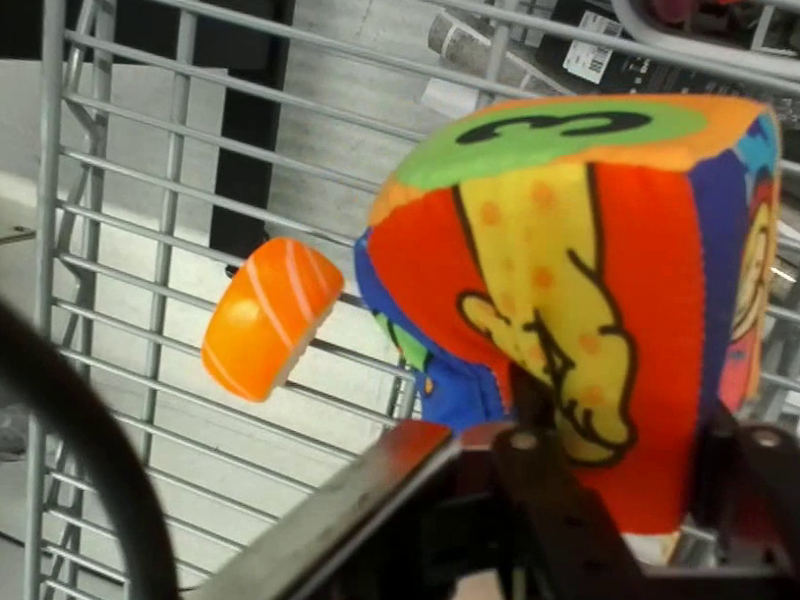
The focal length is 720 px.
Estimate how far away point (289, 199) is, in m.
1.008
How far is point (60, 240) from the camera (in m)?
0.280
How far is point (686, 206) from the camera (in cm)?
10.8
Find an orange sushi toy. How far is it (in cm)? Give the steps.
Pixel: (272, 318)
Endpoints: (221, 386), (311, 248)
Span in pixels = sqrt((311 - 221)^2 + (386 - 248)^2) = 165 px
True span: about 5.5 cm
Depth = focal length * true span / span in pixels = 720 * 5.5 / 165 = 24.0 cm
